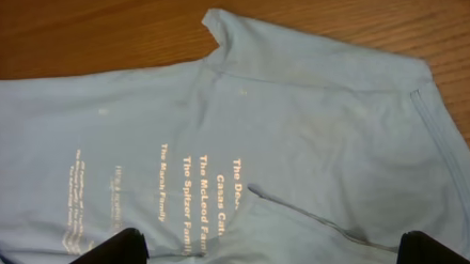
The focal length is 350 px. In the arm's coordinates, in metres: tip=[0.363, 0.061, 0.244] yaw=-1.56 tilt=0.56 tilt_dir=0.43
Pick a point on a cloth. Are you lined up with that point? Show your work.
Cloth: pixel (80, 156)
Spot straight below the gripper: (338, 178)
Gap right in the picture ≈ -0.313 m
Gap up in the picture ≈ 0.017 m
Picture right, in the arm's axes = (cos(yaw), sin(yaw)) = (cos(-1.56), sin(-1.56)) = (0.011, -1.000)
Picture up, in the arm's axes = (-sin(yaw), cos(yaw)) = (1.000, 0.011)
Move = gap right · picture right + gap up · picture up = -0.313 · (0.011, -1.000) + 0.017 · (1.000, 0.011) = (0.014, 0.313) m
New position = tip + move = (0.363, 0.061) + (0.014, 0.313) = (0.377, 0.374) m
Length of the move = √(0.014² + 0.313²) = 0.313 m
Lined up (within 0.02 m)? 0.313 ≥ 0.02, so no
